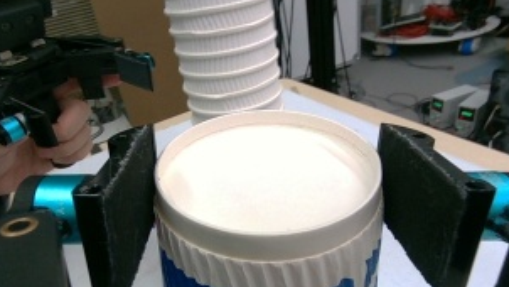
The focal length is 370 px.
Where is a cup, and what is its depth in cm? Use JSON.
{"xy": [268, 174], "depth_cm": 9.5}
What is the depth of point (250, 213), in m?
0.082
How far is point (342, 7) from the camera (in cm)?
226.6
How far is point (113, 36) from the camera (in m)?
1.789
